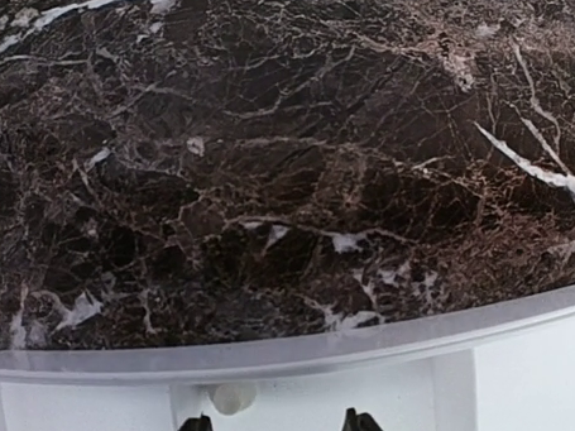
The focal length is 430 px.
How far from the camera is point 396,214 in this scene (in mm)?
146

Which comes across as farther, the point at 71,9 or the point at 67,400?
the point at 71,9

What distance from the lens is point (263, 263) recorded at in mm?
143

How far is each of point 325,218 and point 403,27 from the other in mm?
84

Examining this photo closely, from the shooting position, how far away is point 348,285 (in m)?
0.142

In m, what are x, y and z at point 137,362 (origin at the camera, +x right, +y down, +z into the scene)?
(-0.043, 0.043, 0.115)

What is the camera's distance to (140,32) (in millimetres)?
155

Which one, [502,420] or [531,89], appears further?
[531,89]

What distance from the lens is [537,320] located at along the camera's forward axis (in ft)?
0.389

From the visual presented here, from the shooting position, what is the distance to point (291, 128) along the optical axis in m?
0.150

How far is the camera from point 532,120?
153 millimetres

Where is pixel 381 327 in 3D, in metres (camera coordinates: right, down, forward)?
(0.031, 0.037, 0.140)

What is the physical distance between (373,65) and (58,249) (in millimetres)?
135

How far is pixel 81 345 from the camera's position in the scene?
137 millimetres

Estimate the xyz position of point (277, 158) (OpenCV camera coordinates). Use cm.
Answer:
(-0.3, -1.9, 14.8)

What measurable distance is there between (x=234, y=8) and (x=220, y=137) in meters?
0.055

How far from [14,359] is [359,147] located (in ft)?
0.482

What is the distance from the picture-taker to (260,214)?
14.5 cm

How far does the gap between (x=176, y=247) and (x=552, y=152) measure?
14.9cm

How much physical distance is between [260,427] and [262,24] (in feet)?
0.476
